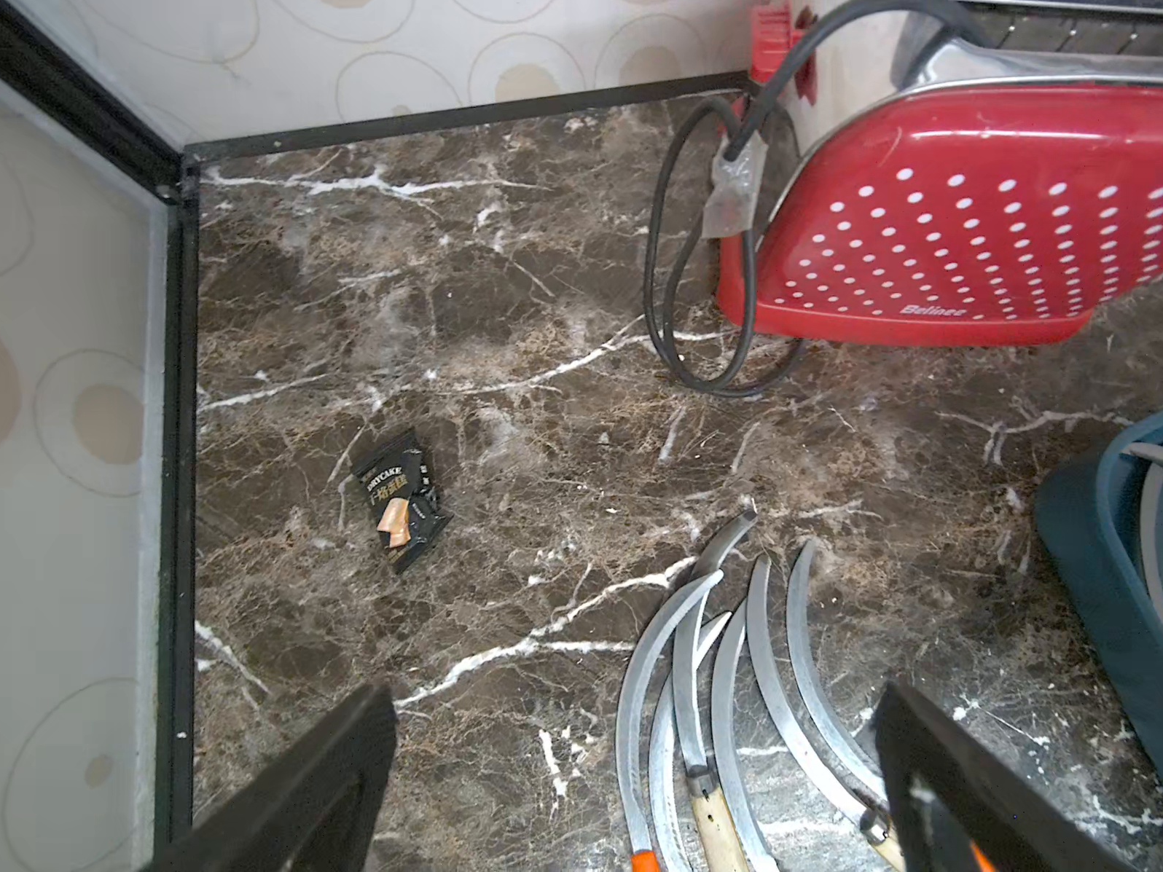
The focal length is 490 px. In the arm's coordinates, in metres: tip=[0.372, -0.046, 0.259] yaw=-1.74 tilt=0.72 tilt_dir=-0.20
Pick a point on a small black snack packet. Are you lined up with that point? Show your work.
Small black snack packet: at (400, 501)
Going straight down, the gripper lands at: (626, 608)
Offset right in the image ≈ -0.152 m
Offset up in the image ≈ 0.066 m
Image right, in the arm's axes = (cos(yaw), sin(yaw)) = (cos(-1.74), sin(-1.74)) = (-0.168, -0.986)
Image up, in the arm's axes = (-sin(yaw), cos(yaw)) = (0.986, -0.168)
Move = offset right × image right + offset up × image up = -0.152 × (-0.168, -0.986) + 0.066 × (0.986, -0.168) = (0.091, 0.139) m
Goal = tip + move = (0.372, -0.046) + (0.091, 0.139) = (0.463, 0.093) m
Distance to move = √(0.091² + 0.139²) = 0.166 m
Lined up (within 0.02 m)? 0.166 ≥ 0.02, so no
